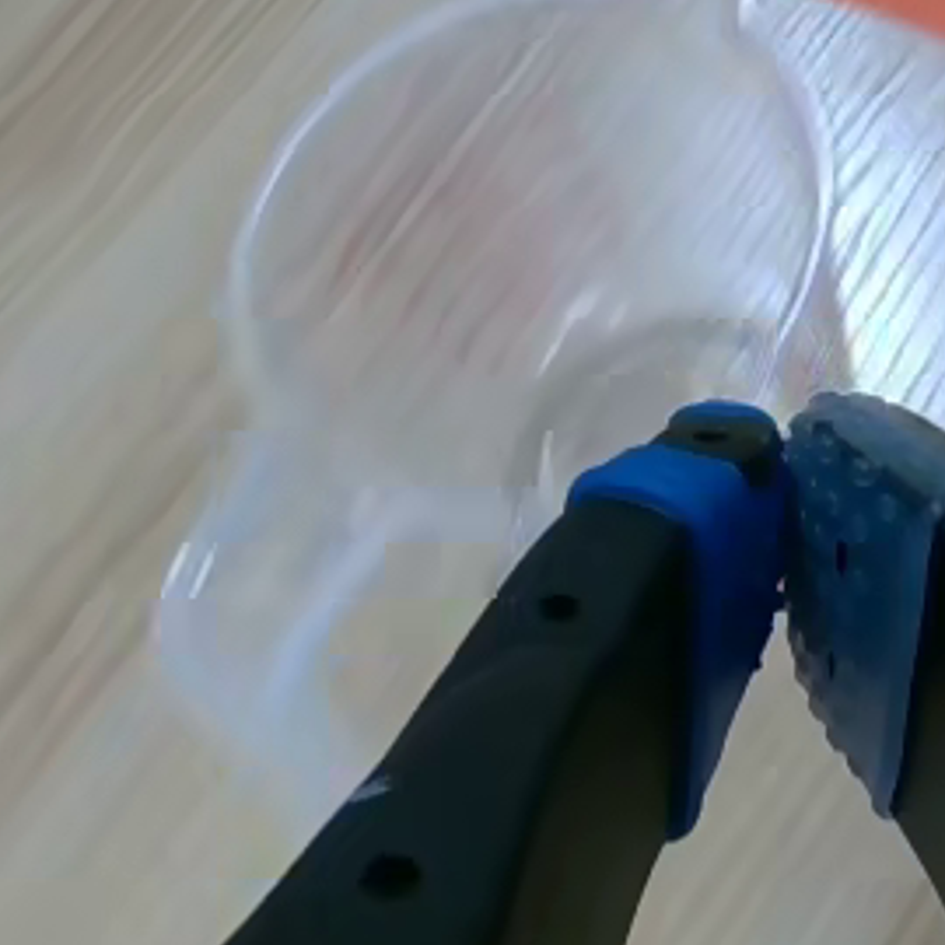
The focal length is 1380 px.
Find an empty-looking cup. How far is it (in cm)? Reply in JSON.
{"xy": [537, 232], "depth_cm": 30.9}
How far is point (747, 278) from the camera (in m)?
0.289
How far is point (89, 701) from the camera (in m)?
0.285
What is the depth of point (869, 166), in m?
0.294
